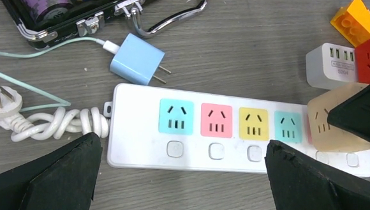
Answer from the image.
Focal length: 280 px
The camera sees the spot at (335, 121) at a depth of 9.6 inches.
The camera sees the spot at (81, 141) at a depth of 5.2 inches.
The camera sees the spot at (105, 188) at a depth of 10.4 inches.
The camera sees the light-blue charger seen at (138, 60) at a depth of 10.9 inches.
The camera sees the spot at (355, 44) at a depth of 15.4 inches.
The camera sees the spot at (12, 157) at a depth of 9.9 inches.
